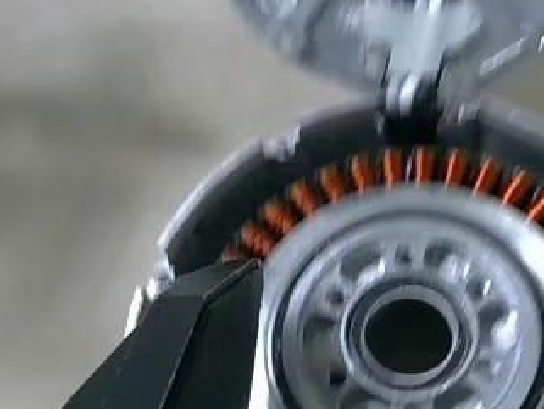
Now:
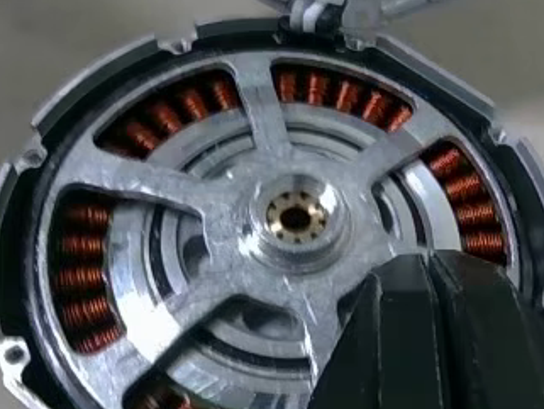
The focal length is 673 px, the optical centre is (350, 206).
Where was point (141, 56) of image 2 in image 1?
[250, 168]
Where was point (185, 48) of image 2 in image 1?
[290, 152]
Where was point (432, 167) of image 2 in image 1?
out of view
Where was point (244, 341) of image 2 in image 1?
out of view
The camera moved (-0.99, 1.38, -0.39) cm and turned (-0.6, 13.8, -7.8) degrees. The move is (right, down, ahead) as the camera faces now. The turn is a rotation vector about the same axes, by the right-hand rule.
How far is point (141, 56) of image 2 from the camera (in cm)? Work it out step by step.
In image 1: (250, 168)
Lens distortion: small
Without the rotation = (250, 168) rotated by (0.6, -13.8, 7.8) degrees = (82, 132)
Parallax in y = 132 - 56 = 76 px
Pixels from centre = 132 - 206 = -74 px
Depth = (focal length × move down - pixels from centre × move ahead) / parallax = (673 × 1.38 - (-74) × (-0.39)) / 76 = (928.74 - 28.86) / 76 = 899.88 / 76 = 11.8 cm
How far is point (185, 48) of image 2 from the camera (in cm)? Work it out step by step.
In image 1: (290, 152)
Lens distortion: small
Without the rotation = (290, 152) rotated by (0.6, -13.8, 7.8) degrees = (129, 122)
Parallax in y = 122 - 48 = 74 px
Pixels from centre = 122 - 206 = -84 px
Depth = (focal length × move down - pixels from centre × move ahead) / parallax = (673 × 1.38 - (-84) × (-0.39)) / 74 = (928.74 - 32.76) / 74 = 895.98 / 74 = 12.1 cm
